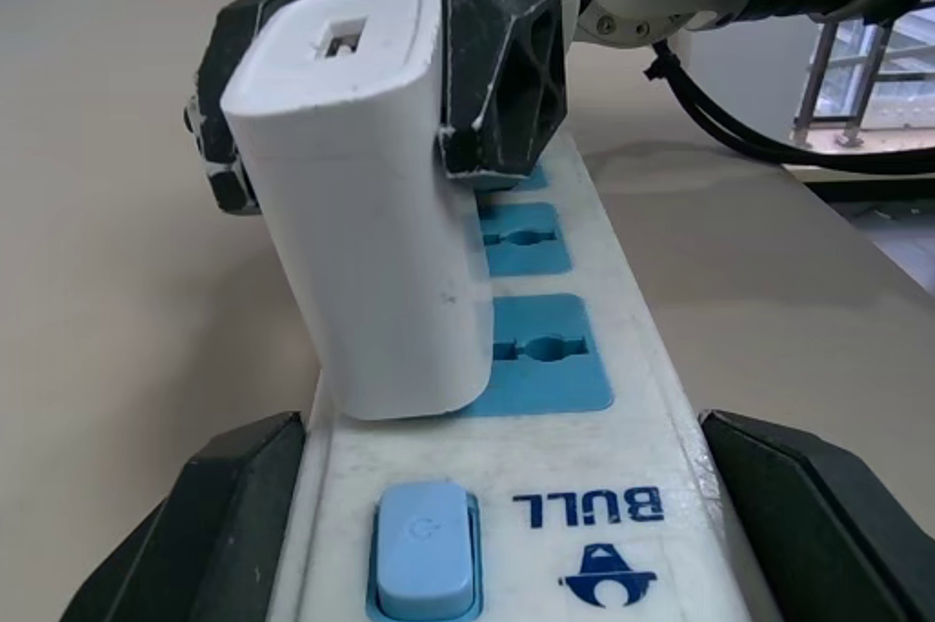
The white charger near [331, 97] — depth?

2.9 in

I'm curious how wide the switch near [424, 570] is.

0.4 in

